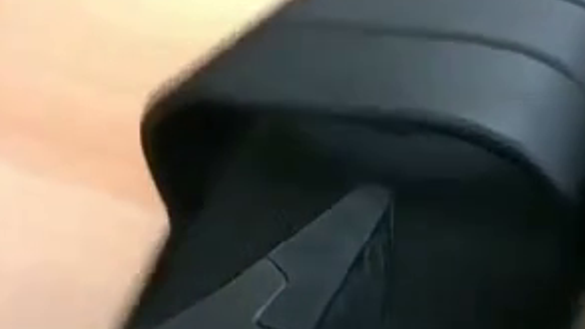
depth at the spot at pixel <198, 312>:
0.067 m.
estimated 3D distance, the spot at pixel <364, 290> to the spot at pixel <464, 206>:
0.036 m.
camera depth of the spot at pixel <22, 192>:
0.221 m.
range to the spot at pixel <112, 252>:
0.201 m.
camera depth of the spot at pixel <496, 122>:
0.104 m.
